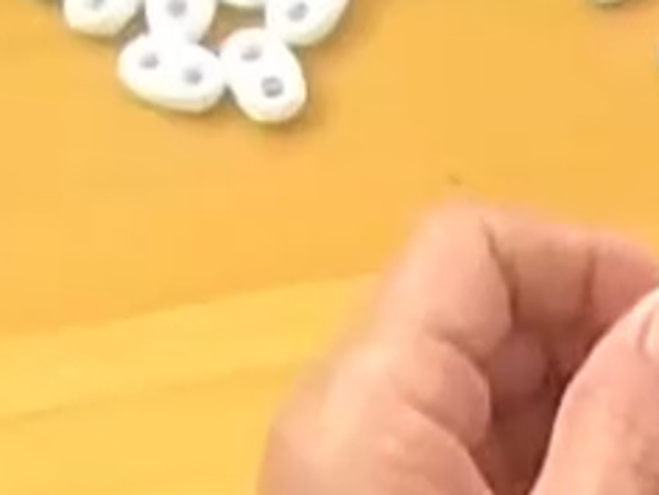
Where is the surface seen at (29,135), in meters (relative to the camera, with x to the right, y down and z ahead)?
(-0.062, -0.023, 0.366)

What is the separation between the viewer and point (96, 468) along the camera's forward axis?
341 millimetres

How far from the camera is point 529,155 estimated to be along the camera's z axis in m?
0.367

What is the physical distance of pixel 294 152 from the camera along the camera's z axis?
37.0 cm

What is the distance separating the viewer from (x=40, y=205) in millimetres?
360

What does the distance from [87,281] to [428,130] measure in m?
0.079

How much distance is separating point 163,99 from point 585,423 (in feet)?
0.464

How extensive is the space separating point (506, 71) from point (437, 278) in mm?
115

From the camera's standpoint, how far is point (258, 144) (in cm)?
37.0

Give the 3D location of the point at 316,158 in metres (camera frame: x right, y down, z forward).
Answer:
(-0.002, -0.019, 0.369)

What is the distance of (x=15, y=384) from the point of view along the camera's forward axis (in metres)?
0.344

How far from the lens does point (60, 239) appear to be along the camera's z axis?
1.172 feet

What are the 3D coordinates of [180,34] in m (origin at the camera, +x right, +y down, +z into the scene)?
(-0.032, -0.046, 0.377)

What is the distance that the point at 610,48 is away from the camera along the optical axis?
14.87 inches

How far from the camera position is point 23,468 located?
33.8cm
